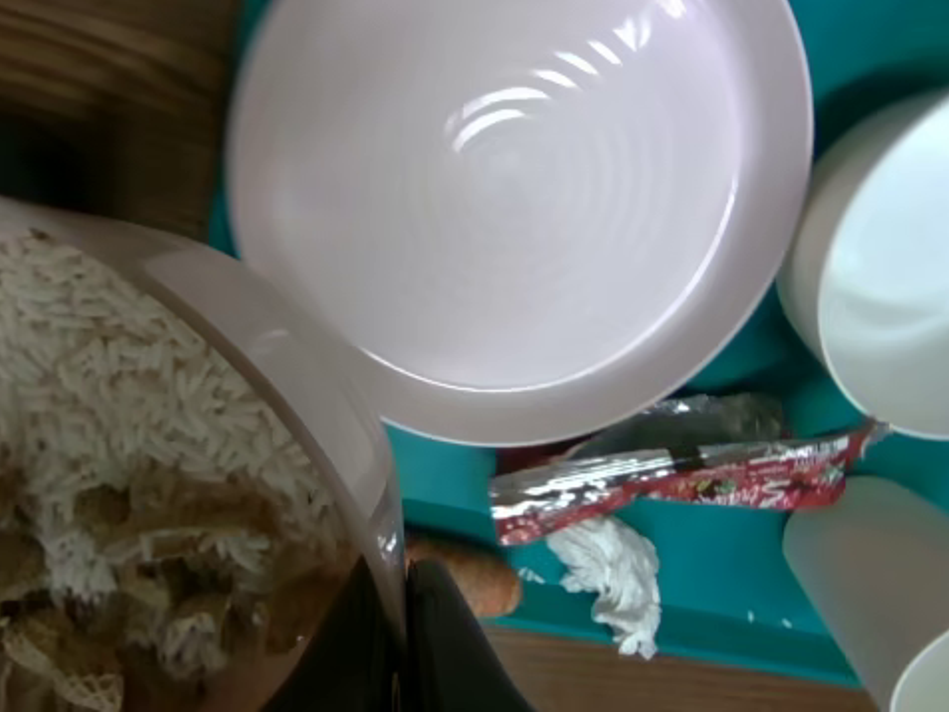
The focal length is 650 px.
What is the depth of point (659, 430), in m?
0.24
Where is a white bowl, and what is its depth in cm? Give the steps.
Location: (522, 162)
Edges: (233, 220), (794, 220)
Size in the image = 794 − 233 = 561 px
True size ≈ 18.8 cm
Depth = focal length × true size ÷ size in the image = 650 × 18.8 ÷ 561 = 21.8 cm
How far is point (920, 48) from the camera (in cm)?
21.5
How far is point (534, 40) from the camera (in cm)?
20.3
